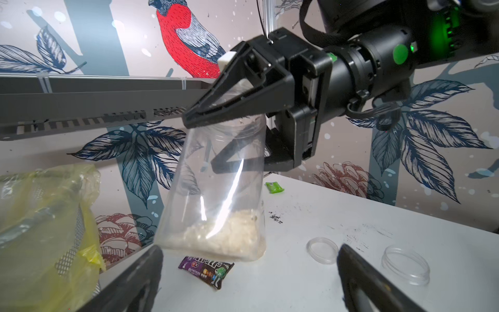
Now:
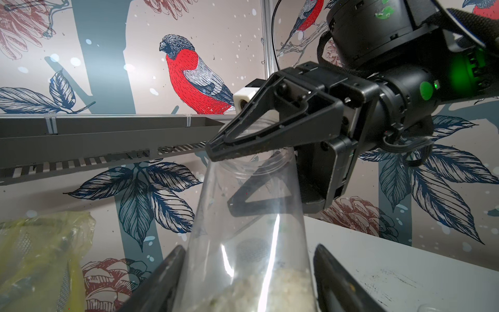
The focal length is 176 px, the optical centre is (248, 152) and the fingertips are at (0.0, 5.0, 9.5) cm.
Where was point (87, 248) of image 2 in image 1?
[95, 196]
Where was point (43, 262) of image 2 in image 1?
[58, 198]
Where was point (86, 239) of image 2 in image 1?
[93, 189]
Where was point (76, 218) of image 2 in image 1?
[82, 168]
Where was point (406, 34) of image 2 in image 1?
out of view
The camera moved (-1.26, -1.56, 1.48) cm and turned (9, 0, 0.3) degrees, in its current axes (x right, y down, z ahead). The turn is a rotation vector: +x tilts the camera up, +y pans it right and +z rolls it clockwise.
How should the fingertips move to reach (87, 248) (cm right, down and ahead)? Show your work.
In image 1: (95, 196)
Lens distortion: small, but non-square pixels can throw off triangulation
Estimated depth ≈ 21.6 cm
Right of the camera ≈ -19.9 cm
Down from the camera ≈ 11.2 cm
From the fingertips = (right, down, depth) − fingertips = (-19.9, 11.2, 21.6) − (0.0, 5.0, 9.5) = (-19.9, 6.2, 12.1) cm
If I closed now, would that point be between the fingertips? no
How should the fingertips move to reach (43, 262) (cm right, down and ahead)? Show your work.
In image 1: (58, 198)
Lens distortion: small, but non-square pixels can throw off triangulation
Estimated depth ≈ 13.6 cm
Right of the camera ≈ -16.0 cm
Down from the camera ≈ 8.0 cm
From the fingertips = (right, down, depth) − fingertips = (-16.0, 8.0, 13.6) − (0.0, 5.0, 9.5) = (-16.0, 3.0, 4.1) cm
If I closed now, would that point be between the fingertips? no
